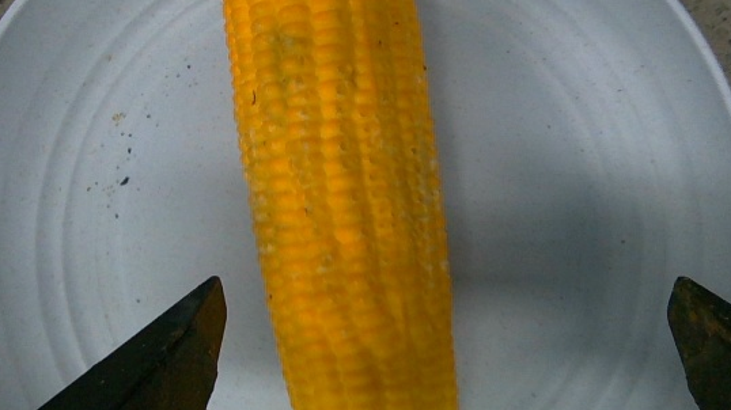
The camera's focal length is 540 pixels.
Give me the depth of the corn at pixel (339,190).
12.1 centimetres
Does the ray from the fingers go within 3.2 centimetres of the corn at pixel (339,190)? Reply YES or NO.
YES
